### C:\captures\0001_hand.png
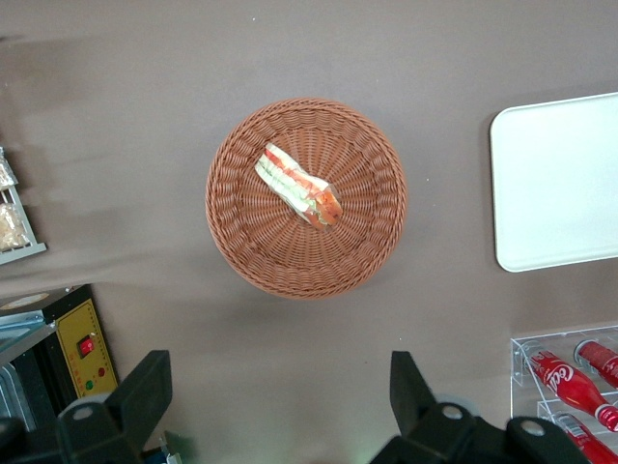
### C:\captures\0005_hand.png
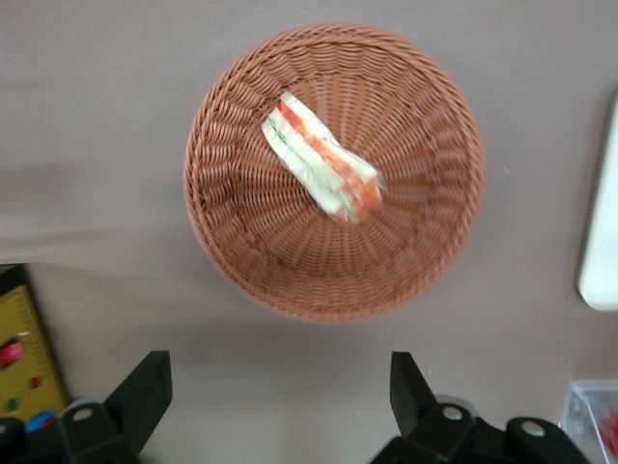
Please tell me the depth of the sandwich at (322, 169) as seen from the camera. Around 33.3 cm
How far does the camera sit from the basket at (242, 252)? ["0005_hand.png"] Around 41.3 cm
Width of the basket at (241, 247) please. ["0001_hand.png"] Around 28.9 cm
